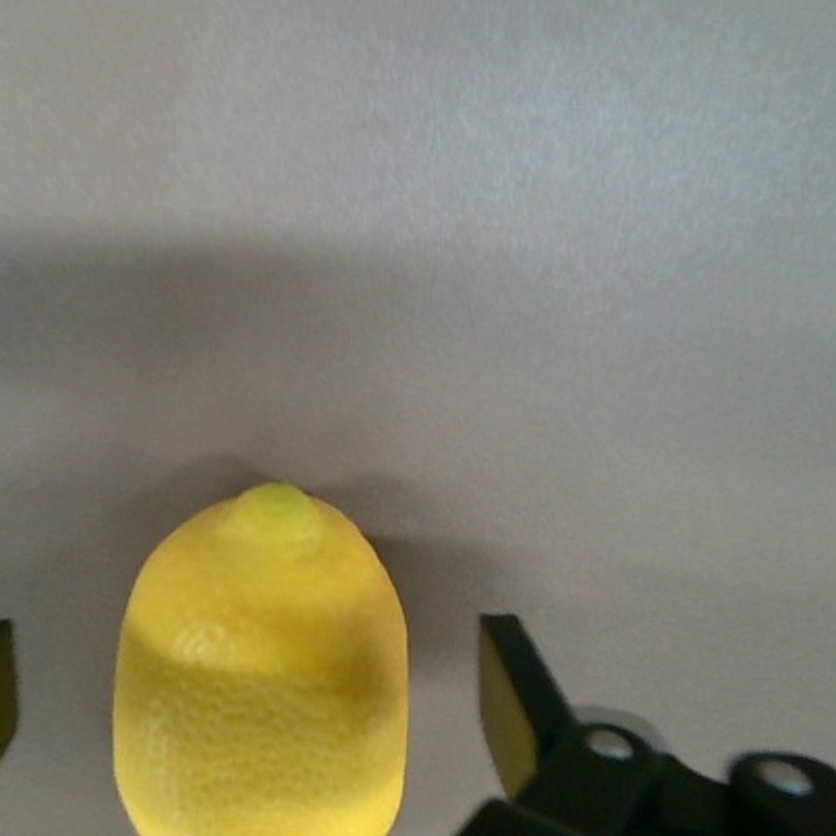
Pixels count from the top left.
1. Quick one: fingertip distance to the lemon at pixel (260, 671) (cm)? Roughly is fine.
The lemon at pixel (260, 671) is 2 cm away.
